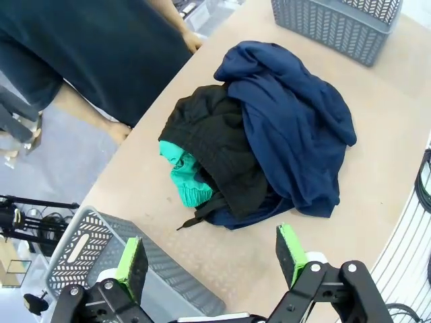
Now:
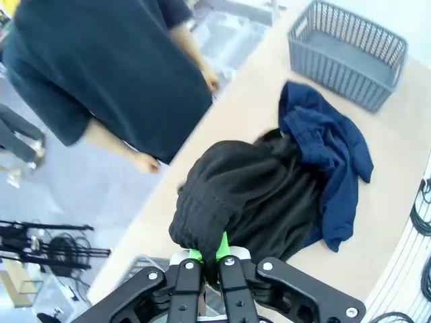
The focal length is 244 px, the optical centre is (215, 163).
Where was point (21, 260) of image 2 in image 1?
[4, 234]
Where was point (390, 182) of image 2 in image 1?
[389, 143]
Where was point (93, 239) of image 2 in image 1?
hidden
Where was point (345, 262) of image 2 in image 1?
[336, 234]
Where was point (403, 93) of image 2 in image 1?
[402, 52]
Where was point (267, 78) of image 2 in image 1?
[250, 32]
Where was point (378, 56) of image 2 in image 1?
[373, 15]
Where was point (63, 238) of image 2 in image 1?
[53, 217]
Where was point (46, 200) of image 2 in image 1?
[40, 180]
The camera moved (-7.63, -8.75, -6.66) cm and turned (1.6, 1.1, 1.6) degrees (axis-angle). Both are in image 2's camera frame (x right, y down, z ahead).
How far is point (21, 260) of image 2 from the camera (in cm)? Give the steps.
Match in image 1: (4, 234)
Lens distortion: too large to triangulate
Depth by eye ≈ 92.2 cm
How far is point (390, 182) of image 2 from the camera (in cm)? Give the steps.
Match in image 1: (389, 143)
Lens distortion: too large to triangulate
Depth by eye ≈ 48.6 cm
